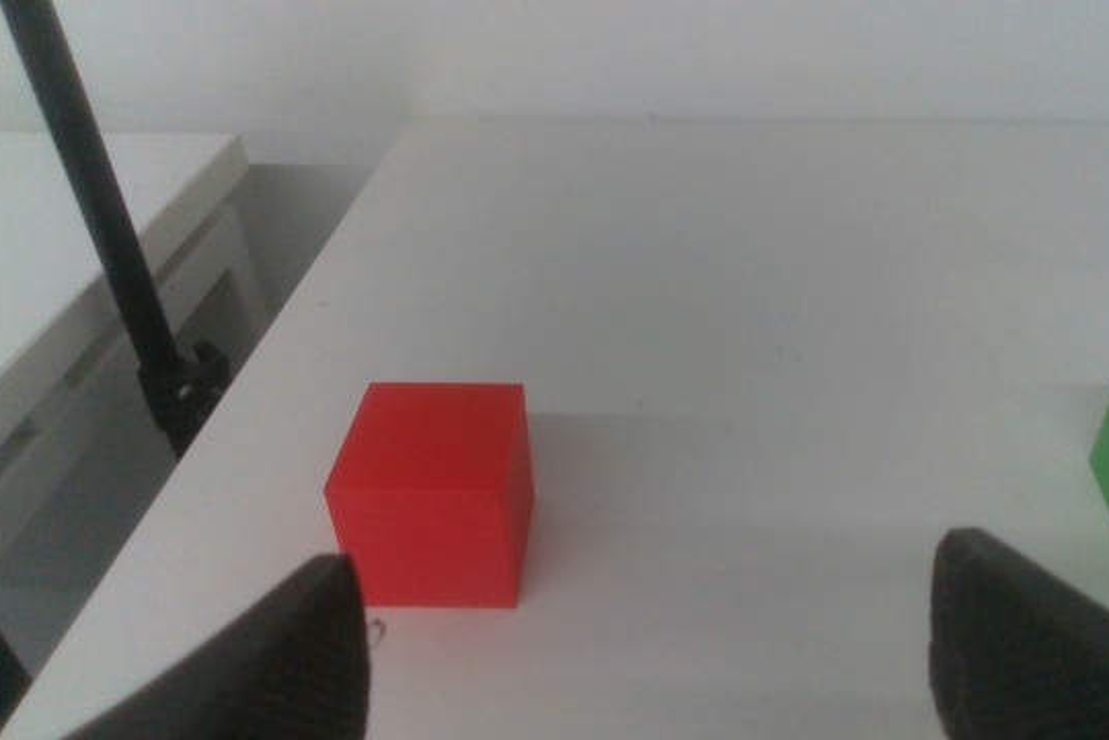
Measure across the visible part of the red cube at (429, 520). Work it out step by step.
Real span ≈ 7.1 cm
Endpoints: (429, 383), (429, 607)
Span in pixels = 607 − 383 = 224 px
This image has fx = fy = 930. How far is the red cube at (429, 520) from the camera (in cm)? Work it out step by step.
Distance from the camera = focal length × real span / span in pixels = 930 × 7.1 / 224 = 29.5 cm
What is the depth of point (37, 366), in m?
0.407
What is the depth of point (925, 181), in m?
0.548
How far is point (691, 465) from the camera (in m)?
0.349
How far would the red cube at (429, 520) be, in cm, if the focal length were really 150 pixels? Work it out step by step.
Distance from the camera = focal length × real span / span in pixels = 150 × 7.1 / 224 = 4.8 cm
